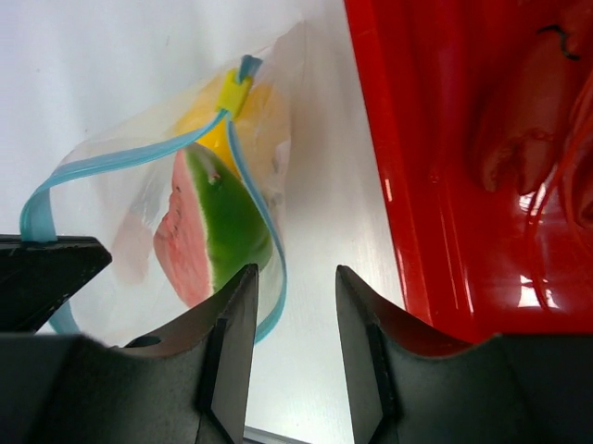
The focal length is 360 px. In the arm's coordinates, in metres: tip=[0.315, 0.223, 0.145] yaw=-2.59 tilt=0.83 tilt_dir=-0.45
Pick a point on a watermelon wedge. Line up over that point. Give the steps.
Watermelon wedge: at (213, 231)
Spot straight below the gripper: (391, 220)
Gap right in the image ≈ -0.040 m
Gap up in the image ≈ 0.014 m (measured parallel to the ground, though from here the point appears below the landing spot)
Image right, in the arm's axes = (cos(yaw), sin(yaw)) = (cos(-2.59), sin(-2.59)) = (-0.852, -0.524)
Image up, in the arm's axes = (-sin(yaw), cos(yaw)) = (0.524, -0.852)
Move = gap right × image right + gap up × image up = -0.040 × (-0.852, -0.524) + 0.014 × (0.524, -0.852) = (0.041, 0.009) m
Goal = tip + move = (0.315, 0.223) + (0.041, 0.009) = (0.356, 0.232) m
Length of the move = √(0.041² + 0.009²) = 0.042 m
Lined up before the move (within 0.02 m)? 0.042 ≥ 0.02, so no
